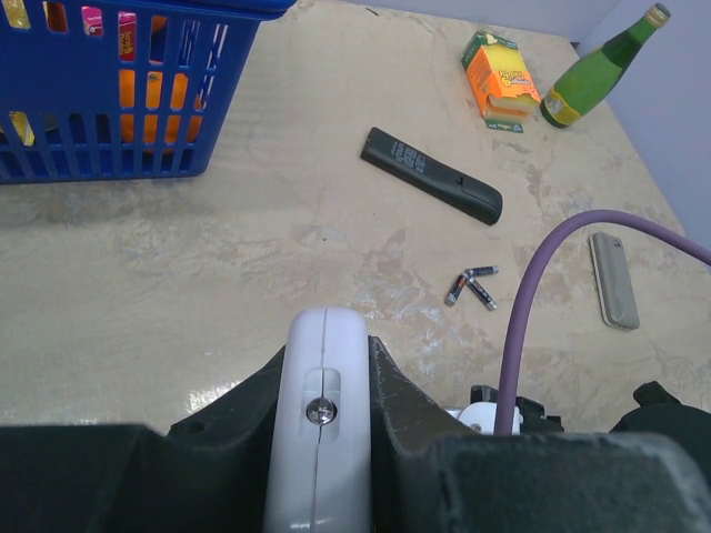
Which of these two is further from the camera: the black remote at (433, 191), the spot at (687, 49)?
The spot at (687, 49) is the farther one.

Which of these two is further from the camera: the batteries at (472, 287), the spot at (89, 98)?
The batteries at (472, 287) is the farther one.

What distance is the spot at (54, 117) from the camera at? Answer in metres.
Roughly 0.281 metres from the viewpoint.

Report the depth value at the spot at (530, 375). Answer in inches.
Maybe 18.0 inches.

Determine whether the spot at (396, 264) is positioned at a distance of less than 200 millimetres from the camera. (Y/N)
N.

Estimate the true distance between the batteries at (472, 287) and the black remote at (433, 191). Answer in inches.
approx 4.8 inches

